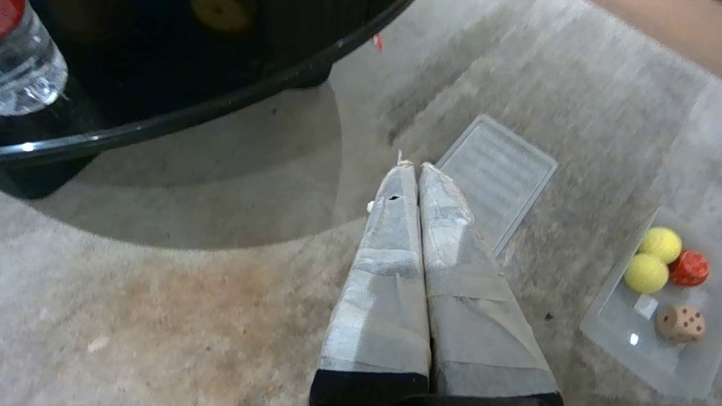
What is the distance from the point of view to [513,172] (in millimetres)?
863

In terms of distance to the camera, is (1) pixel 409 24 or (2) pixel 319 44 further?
(1) pixel 409 24

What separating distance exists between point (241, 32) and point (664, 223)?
788mm

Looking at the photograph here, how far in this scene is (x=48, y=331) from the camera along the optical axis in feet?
2.160

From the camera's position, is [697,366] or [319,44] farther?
[697,366]

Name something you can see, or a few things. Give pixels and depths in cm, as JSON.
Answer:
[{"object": "rug", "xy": [133, 308], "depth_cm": 68.4}]

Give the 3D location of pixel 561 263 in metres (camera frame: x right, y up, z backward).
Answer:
(0.352, -0.106, -0.786)

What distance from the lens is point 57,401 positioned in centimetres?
61.6

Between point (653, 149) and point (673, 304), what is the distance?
1.113 feet

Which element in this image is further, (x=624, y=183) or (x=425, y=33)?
(x=425, y=33)

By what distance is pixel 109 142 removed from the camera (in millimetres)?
319

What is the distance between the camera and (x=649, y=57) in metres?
1.068

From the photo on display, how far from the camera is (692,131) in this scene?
3.168ft

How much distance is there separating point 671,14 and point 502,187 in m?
0.788

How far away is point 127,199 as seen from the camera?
2.515ft

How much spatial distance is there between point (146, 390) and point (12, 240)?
1.077 ft

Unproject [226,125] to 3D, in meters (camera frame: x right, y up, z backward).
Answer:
(-0.252, 0.144, -0.855)

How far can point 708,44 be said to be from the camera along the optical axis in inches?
44.02
